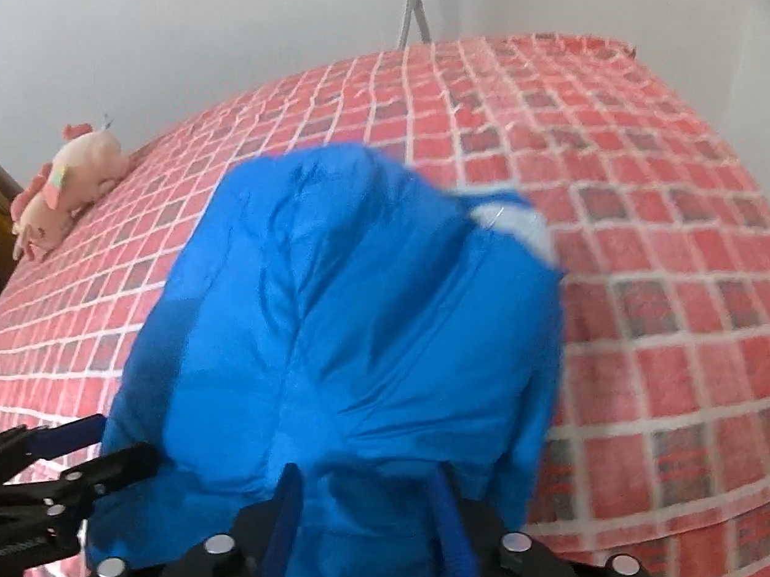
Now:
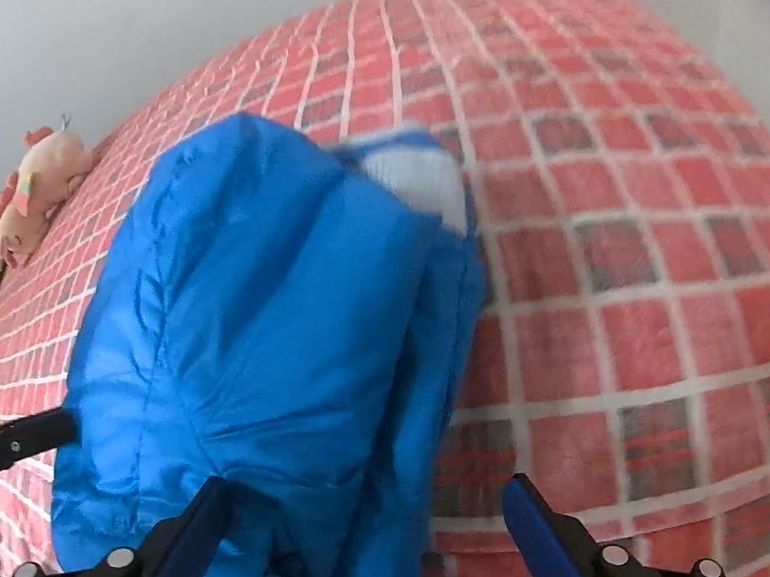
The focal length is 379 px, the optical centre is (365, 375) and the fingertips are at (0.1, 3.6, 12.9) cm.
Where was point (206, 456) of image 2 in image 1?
[354, 453]
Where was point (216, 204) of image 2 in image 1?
[355, 222]
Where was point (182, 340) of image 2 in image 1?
[326, 343]
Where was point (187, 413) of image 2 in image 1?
[332, 412]
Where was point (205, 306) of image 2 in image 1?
[355, 314]
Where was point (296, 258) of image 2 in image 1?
[440, 285]
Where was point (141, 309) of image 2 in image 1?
[269, 308]
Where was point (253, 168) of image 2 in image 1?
[384, 196]
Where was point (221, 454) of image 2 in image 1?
[373, 451]
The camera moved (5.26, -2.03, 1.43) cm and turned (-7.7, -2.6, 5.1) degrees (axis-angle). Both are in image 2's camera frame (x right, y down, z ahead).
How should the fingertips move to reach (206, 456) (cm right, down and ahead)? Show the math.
Same point in image 1: (354, 453)
Lens distortion: too large to triangulate
Estimated depth ≈ 11.9 cm
Right of the camera ≈ -5.4 cm
Down from the camera ≈ 2.8 cm
From the fingertips = (right, down, depth) − fingertips = (-5.4, 2.8, 11.9) − (0.1, 3.6, 12.9) = (-5.5, -0.8, -1.0) cm
Is that point where the fingertips would close? no
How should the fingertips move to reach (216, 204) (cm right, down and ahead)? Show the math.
Same point in image 1: (355, 222)
Lens distortion: too large to triangulate
Estimated depth ≈ 13.2 cm
Right of the camera ≈ -5.9 cm
Down from the camera ≈ -6.9 cm
From the fingertips = (right, down, depth) − fingertips = (-5.9, -6.9, 13.2) − (0.1, 3.6, 12.9) = (-6.0, -10.5, 0.3) cm
Is that point where the fingertips would close? no
